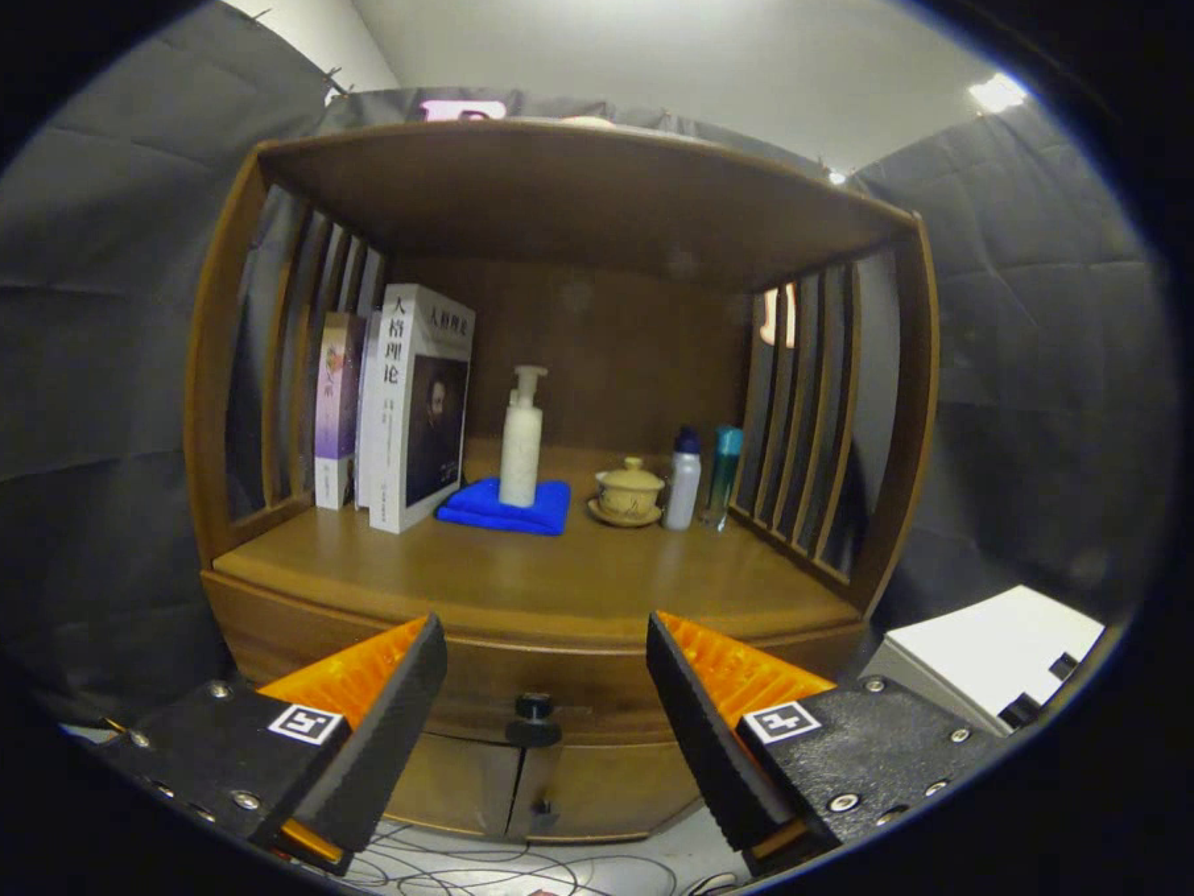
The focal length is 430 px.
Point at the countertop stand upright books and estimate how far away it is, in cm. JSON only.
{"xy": [408, 409], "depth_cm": 38.7}
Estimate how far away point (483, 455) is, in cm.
59.4
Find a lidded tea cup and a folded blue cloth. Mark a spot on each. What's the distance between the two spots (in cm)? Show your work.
Lidded tea cup: at (628, 491), depth ≈ 46.6 cm
Folded blue cloth: at (500, 516), depth ≈ 44.5 cm
Offset across the image ≈ 14.1 cm
Depth offset = 46.6 - 44.5 = 2.1 cm
Straight-line distance = √(offset across the image² + depth offset²) = √(14.1² + 2.1²) = 14.3 cm
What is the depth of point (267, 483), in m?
0.342
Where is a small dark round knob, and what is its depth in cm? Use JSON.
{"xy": [534, 709], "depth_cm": 23.8}
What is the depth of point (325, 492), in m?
0.426
